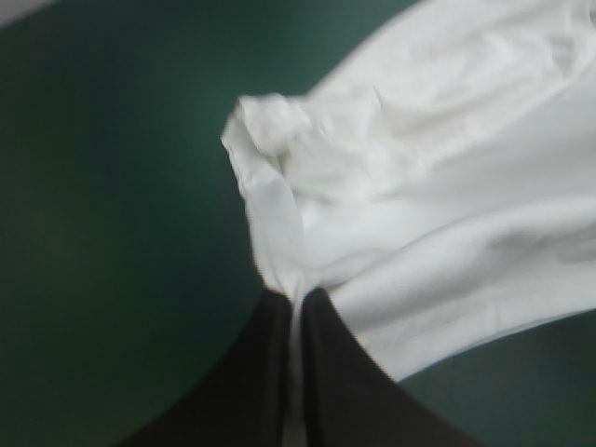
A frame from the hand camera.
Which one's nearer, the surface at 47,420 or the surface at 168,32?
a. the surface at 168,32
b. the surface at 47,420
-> b. the surface at 47,420
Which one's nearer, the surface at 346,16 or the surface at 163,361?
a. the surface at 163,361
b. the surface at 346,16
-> a. the surface at 163,361
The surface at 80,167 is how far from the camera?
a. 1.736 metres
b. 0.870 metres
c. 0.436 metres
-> c. 0.436 metres
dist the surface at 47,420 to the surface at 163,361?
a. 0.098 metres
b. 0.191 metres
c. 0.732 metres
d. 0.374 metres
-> a. 0.098 metres
